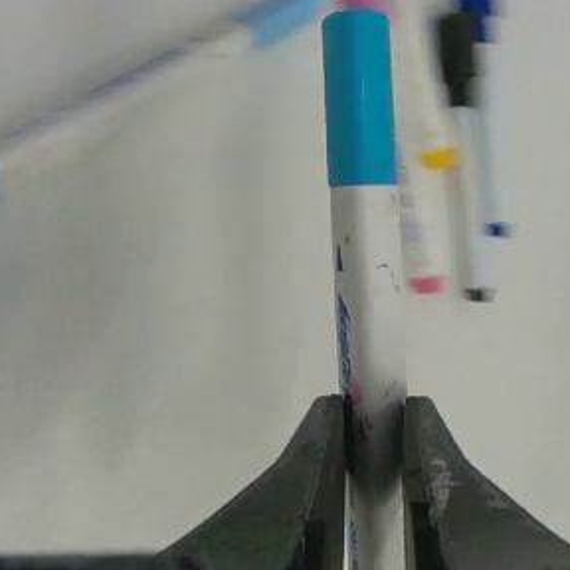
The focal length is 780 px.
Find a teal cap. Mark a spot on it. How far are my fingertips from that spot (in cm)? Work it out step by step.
Where the fingertips would meet: at (373, 415), depth ≈ 14.9 cm
Teal cap: at (355, 34), depth ≈ 13.3 cm
Forward = object depth − fingertip depth = 13.3 − 14.9 = -1.6 cm
Right of the fingertips ≈ -0.3 cm
Down from the fingertips ≈ -6.7 cm
Straight-line distance = √(forward² + right² + down²) = √((-1.6)² + (-0.3)² + (-6.7)²) = 6.9 cm
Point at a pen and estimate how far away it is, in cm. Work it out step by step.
Location: (363, 198)
Edges: (336, 339), (403, 335)
Size in pixels = √((403 − 336)² + (339 − 335)²) = 67 px
True size ≈ 1.2 cm
Distance = focal length × true size ÷ size in pixels = 780 × 1.2 ÷ 67 = 14.0 cm
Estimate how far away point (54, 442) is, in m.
0.207
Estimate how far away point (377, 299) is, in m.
0.139
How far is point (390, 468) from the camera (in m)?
0.144
